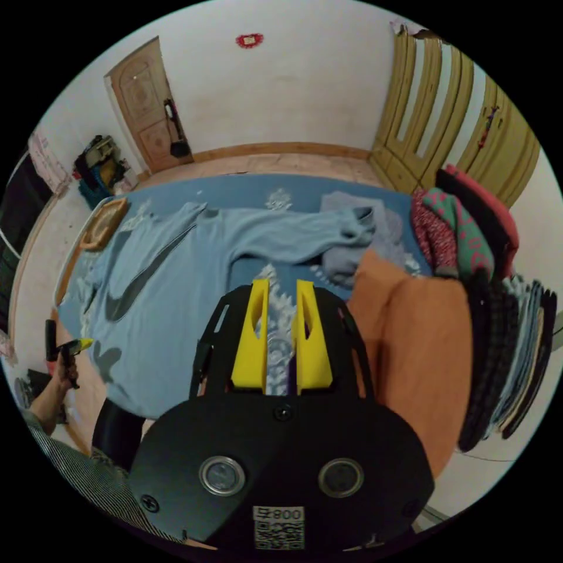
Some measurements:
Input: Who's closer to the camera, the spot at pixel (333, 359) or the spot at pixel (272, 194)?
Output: the spot at pixel (333, 359)
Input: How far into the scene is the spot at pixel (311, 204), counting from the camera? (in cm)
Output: roughly 51.4 cm
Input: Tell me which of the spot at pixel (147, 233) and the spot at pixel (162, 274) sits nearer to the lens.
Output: the spot at pixel (162, 274)
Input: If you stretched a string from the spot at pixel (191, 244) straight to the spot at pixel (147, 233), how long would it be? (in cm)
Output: roughly 27.1 cm
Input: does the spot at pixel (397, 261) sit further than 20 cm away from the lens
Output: yes
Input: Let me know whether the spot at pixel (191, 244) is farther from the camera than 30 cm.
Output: yes
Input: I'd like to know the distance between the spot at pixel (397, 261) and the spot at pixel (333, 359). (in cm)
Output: roughly 42.4 cm
